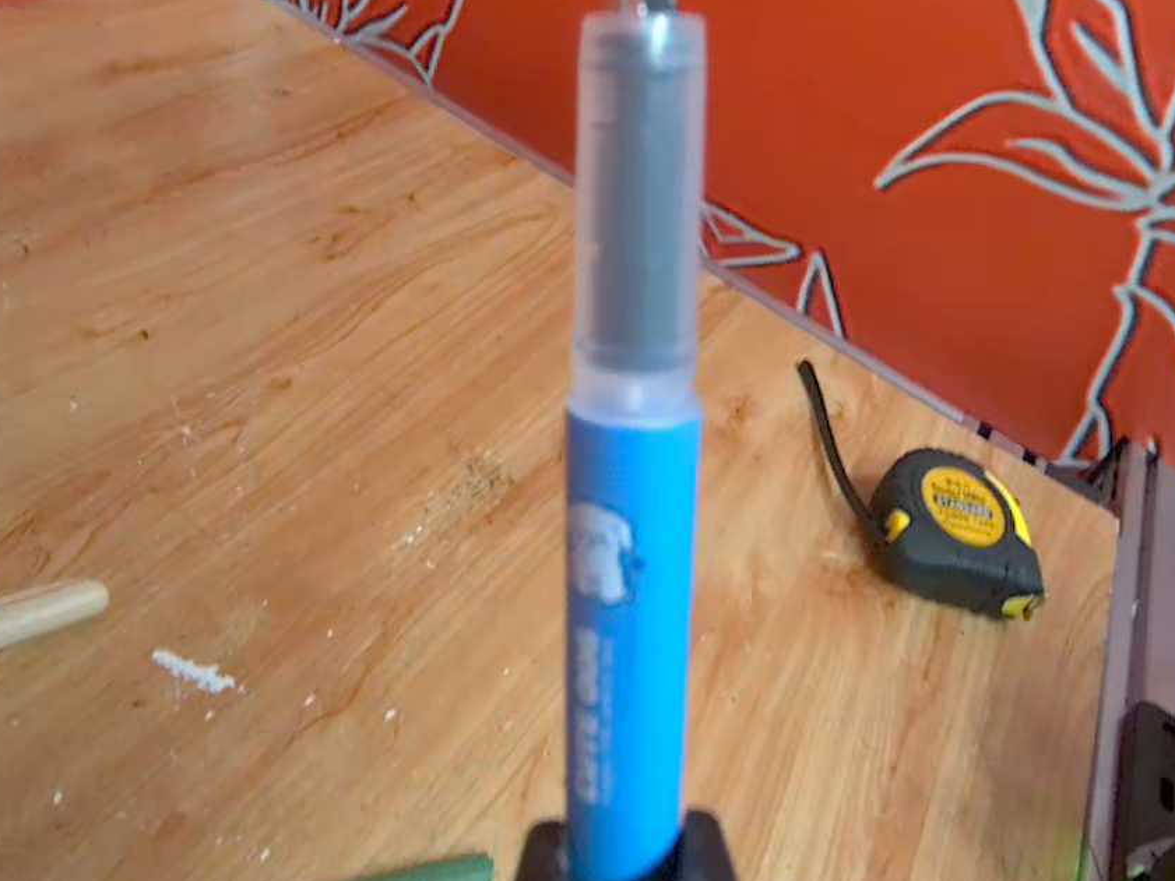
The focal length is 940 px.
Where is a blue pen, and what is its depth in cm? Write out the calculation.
Position in the image: (635, 425)
Edge pixels: (569, 514), (695, 516)
Size in pixels = √((695 - 569)² + (516 - 514)²) = 126 px
Real size ≈ 1.1 cm
Depth = focal length · real size / size in pixels = 940 · 1.1 / 126 = 8.2 cm
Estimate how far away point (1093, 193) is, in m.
0.553
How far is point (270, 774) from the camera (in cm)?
29.6
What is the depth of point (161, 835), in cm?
27.5
